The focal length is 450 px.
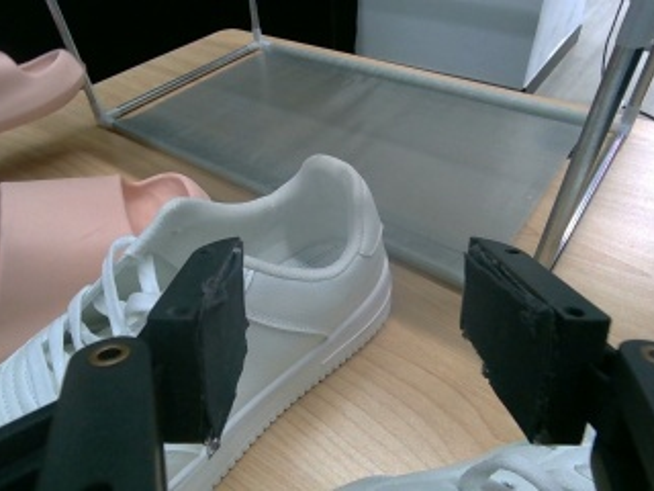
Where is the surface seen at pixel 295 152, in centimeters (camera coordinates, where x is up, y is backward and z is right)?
(8.9, -42.7, -3.1)

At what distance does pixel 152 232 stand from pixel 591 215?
31.4 centimetres

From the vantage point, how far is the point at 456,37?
172.0 centimetres

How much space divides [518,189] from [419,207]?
8.4 centimetres

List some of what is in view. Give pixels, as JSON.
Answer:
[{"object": "white lace-up sneaker", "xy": [293, 277]}]

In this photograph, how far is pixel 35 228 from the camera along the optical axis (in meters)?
0.260

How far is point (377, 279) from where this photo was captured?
0.251 meters

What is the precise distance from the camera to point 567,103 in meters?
0.448

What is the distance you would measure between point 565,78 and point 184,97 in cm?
186.2

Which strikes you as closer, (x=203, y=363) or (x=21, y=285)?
(x=203, y=363)

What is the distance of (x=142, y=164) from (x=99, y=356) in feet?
1.343

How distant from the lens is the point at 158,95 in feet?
1.768

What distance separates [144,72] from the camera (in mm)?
599

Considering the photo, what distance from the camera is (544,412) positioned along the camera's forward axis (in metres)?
0.073

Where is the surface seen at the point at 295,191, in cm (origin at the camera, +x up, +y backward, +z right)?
(3.2, -26.1, -1.9)

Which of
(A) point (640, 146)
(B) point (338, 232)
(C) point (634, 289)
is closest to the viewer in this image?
(B) point (338, 232)

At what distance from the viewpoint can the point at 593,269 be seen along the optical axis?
30.4 cm

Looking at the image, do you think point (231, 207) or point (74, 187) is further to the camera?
point (74, 187)
